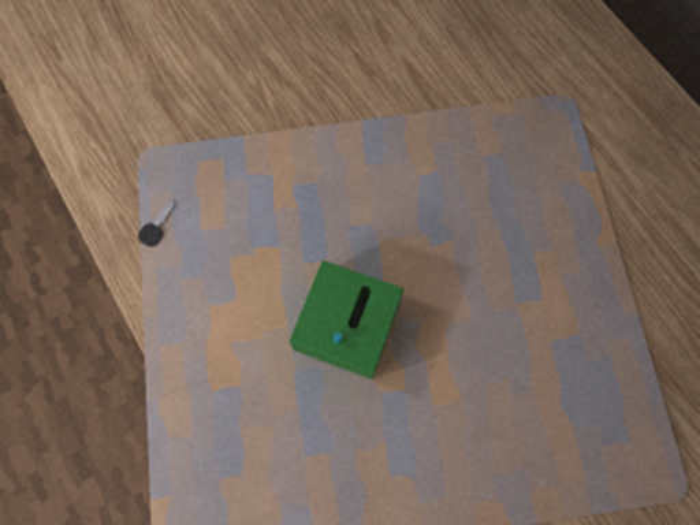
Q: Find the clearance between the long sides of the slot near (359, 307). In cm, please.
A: 0.9 centimeters
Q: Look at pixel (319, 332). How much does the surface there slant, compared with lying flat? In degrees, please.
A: 0°
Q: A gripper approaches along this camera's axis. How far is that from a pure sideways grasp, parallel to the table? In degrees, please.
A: 71°
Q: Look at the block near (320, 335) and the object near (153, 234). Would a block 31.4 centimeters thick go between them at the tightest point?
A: No
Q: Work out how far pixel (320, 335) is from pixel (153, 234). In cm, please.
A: 18.6 centimeters
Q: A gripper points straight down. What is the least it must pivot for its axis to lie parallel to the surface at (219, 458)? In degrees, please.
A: 90°
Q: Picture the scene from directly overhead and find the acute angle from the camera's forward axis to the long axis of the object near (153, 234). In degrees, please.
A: 31°
